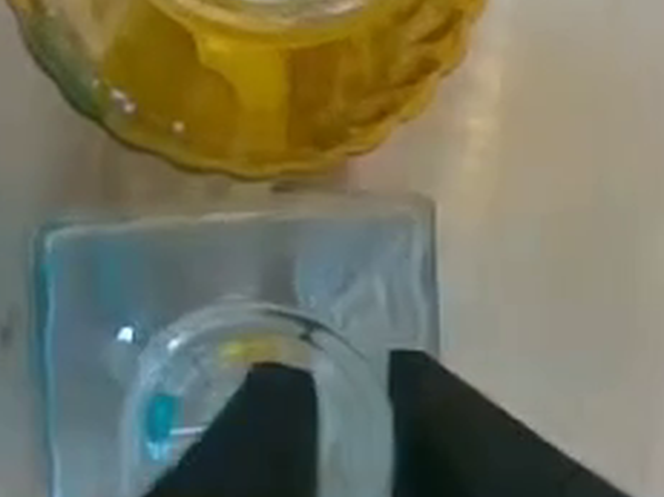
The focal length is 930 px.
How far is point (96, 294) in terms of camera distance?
0.163m

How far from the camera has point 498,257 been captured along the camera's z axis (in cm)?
19.4

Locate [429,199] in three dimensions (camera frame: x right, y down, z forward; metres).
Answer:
(0.019, -0.010, 0.190)

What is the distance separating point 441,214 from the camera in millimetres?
191

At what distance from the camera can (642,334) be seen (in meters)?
0.202

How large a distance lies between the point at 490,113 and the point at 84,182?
0.082 m

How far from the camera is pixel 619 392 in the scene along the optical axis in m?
0.202

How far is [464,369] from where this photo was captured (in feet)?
0.639

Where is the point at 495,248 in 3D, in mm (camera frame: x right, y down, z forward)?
(33, 0, 194)

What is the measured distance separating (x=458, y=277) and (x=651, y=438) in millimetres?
56

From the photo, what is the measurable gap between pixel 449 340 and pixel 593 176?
0.149 feet

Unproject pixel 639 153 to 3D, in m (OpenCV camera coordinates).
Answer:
(0.064, -0.020, 0.198)

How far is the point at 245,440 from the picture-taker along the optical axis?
0.260 feet

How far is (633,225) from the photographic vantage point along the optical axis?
0.199 metres

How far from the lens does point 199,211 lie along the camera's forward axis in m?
0.180
